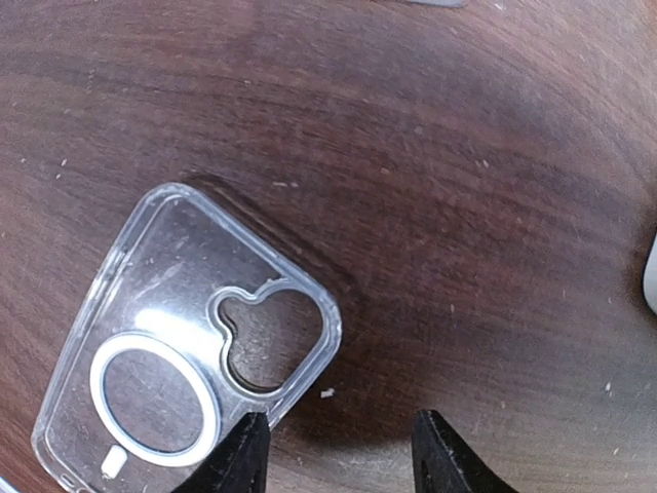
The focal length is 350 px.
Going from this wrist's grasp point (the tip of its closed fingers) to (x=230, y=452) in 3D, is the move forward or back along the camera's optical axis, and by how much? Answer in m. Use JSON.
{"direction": "back", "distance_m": 0.023}

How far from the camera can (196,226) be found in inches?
4.24

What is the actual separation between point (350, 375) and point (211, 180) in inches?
3.07

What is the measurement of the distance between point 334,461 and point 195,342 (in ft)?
0.212

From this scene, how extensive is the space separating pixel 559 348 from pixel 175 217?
0.147 m

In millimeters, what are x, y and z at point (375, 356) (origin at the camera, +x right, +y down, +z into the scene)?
(13, 36, 108)

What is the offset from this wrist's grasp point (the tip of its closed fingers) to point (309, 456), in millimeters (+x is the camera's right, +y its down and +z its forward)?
(-10, 21, 16)

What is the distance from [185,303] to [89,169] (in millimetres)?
64

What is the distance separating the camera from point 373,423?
0.356 ft

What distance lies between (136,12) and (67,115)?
51 millimetres

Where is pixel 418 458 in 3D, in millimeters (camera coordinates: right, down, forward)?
(23, 58, 81)

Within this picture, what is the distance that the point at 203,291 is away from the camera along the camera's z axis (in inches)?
4.24

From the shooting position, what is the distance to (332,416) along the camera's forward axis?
0.108 m

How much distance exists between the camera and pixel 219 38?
107 mm

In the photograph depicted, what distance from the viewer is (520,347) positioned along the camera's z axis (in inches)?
4.29

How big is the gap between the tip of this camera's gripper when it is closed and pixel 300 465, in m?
0.033

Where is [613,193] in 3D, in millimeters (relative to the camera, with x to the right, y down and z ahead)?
(114, -21, 109)

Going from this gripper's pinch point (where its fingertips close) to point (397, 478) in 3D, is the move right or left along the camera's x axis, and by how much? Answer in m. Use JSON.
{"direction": "right", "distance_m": 0.022}

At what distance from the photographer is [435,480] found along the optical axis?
6.7cm

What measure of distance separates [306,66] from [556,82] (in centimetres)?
9.8

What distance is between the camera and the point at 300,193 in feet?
0.354

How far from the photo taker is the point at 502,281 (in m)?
0.109
